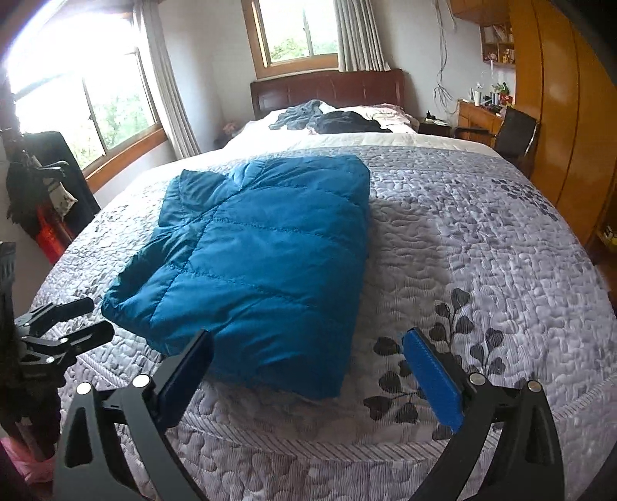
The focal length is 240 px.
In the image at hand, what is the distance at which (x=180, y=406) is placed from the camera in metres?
0.070

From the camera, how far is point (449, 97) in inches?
76.67

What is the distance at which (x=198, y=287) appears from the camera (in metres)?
0.168

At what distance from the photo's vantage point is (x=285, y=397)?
0.199 meters

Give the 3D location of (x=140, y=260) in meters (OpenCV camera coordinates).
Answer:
(-0.156, -0.003, 0.183)

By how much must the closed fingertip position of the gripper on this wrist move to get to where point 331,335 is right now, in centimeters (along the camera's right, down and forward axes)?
(1.6, 1.4, 3.2)

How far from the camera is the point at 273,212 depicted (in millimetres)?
230

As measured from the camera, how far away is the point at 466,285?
0.247m

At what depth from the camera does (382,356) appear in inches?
8.33

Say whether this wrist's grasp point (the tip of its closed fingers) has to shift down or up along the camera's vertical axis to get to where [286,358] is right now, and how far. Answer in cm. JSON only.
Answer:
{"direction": "down", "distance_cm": 2.6}

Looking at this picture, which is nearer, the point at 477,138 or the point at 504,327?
the point at 504,327

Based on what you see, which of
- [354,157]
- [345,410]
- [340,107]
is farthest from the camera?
[340,107]

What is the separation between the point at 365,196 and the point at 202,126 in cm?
282.6

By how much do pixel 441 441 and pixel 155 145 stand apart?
257.0 centimetres

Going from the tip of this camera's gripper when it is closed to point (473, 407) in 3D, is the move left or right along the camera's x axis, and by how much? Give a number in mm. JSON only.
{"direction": "right", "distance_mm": 52}

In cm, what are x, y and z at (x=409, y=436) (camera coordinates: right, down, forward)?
(9.0, 15.3, 15.4)

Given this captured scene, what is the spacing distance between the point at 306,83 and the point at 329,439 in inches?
121.04

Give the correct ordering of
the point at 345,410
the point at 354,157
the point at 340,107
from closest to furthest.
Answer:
the point at 345,410 → the point at 354,157 → the point at 340,107

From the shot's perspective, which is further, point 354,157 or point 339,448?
point 354,157

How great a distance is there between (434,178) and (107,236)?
862mm

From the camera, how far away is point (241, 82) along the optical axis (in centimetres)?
232.3

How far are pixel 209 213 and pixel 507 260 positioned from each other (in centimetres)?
39.9

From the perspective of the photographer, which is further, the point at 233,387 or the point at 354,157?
the point at 354,157

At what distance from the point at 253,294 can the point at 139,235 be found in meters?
0.475

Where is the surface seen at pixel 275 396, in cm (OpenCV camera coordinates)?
(-3.1, 12.8, 20.1)

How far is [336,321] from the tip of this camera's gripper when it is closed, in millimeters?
44

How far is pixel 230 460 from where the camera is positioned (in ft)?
0.514
